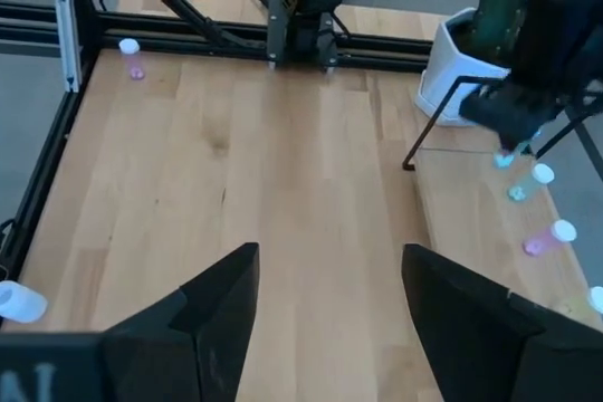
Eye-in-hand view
[request] If the white bottle @ [10, 300] slid into the white cap @ [601, 299], which way would the white cap @ [601, 299] get knocked from the camera's view, right or left?
[reply] right
[request] To crop the pink bottle @ [558, 235] out of the photo while keeping the white cap @ [601, 299], which edge should you trim from: bottom or top?
[reply] top
[request] Cropping slivers off the image's upper edge, which object is lost sooner, the white bottle @ [10, 300] or the pink bottle @ [558, 235]?
[reply] the pink bottle
[request] Sweeping the white bottle @ [10, 300] farther from the pink bottle @ [558, 235]: fingers go on which side of the white bottle @ [10, 300], left or right, in the camera view?
[reply] right
